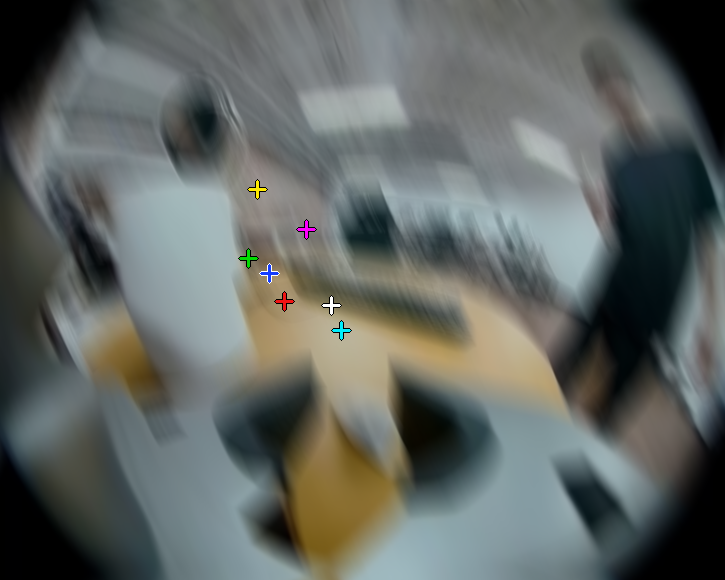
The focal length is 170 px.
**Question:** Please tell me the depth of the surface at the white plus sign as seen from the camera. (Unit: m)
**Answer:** Roughly 0.365 m from the viewpoint.

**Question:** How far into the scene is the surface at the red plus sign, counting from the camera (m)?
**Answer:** Looks like 0.369 m.

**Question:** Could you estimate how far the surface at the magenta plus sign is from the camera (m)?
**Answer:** About 3.933 m from the camera.

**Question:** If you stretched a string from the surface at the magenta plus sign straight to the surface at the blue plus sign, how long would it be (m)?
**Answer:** ~3.774 m

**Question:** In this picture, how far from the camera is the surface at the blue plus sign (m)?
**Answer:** 0.566 m or so.

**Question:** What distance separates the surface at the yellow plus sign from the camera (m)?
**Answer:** 2.058 m from the camera.

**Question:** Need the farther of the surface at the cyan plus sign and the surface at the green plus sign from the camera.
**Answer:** Looks like the surface at the green plus sign.

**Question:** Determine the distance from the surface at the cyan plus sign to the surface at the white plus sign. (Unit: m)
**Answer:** I get 0.095 m.

